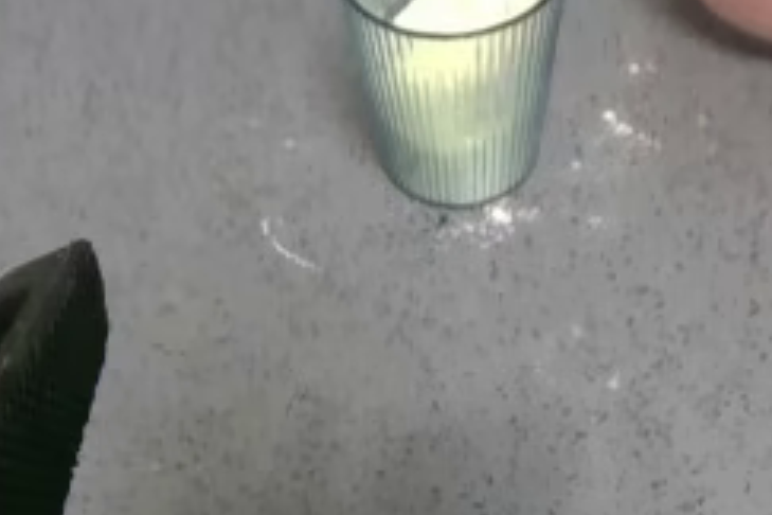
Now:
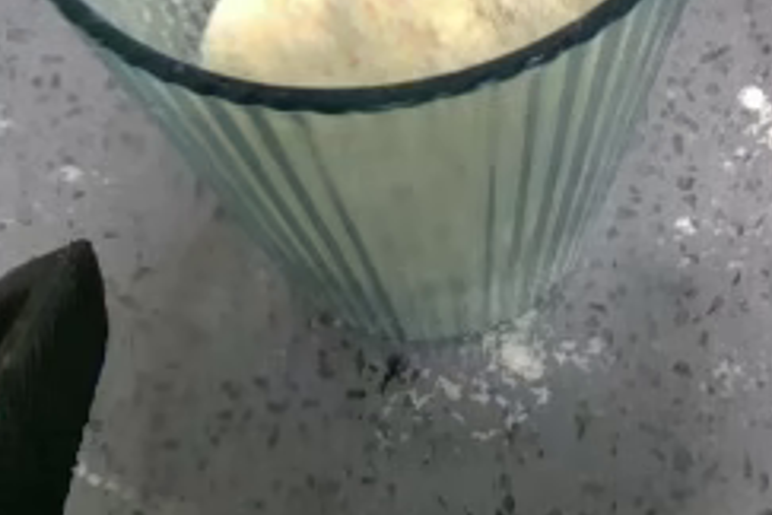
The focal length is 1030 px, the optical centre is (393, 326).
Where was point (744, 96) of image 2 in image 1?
[604, 115]
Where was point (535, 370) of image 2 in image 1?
[506, 220]
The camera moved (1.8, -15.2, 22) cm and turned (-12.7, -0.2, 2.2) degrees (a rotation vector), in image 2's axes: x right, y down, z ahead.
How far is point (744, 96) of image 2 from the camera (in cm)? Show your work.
Same point in image 1: (604, 115)
Lens distortion: small
With the camera's turn undone = (604, 115) rotated by (12.7, 0.2, -2.2) degrees = (610, -148)
Disparity in y = -148 - 96 = -244 px
Pixels from centre = -148 - 326 = -474 px
Depth = (focal length · move down - pixels from centre · move ahead) / disparity = (1030 · (-15.2) - (-474) · 22) / (-244) = (-15656 - (-10428)) / (-244) = -5228 / (-244) = 21.4 cm
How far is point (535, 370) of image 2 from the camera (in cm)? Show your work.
Same point in image 1: (506, 220)
Lens distortion: small
With the camera's turn undone = (506, 220) rotated by (12.7, 0.2, -2.2) degrees = (506, -25)
Disparity in y = -25 - 370 = -395 px
Pixels from centre = -25 - 326 = -351 px
Depth = (focal length · move down - pixels from centre · move ahead) / disparity = (1030 · (-15.2) - (-351) · 22) / (-395) = (-15656 - (-7722)) / (-395) = -7934 / (-395) = 20.1 cm
